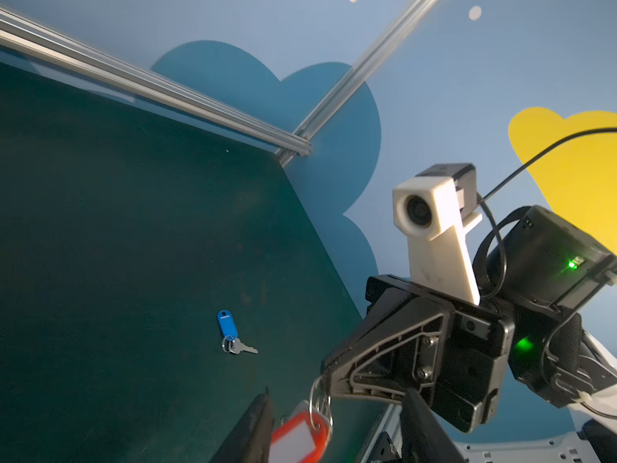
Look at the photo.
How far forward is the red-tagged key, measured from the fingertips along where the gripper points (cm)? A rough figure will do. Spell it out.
one centimetre
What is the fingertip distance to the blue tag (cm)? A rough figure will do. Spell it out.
thirty-six centimetres
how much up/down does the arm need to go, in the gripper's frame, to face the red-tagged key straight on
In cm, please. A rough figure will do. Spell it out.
four centimetres down
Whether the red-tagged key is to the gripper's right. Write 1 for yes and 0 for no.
0
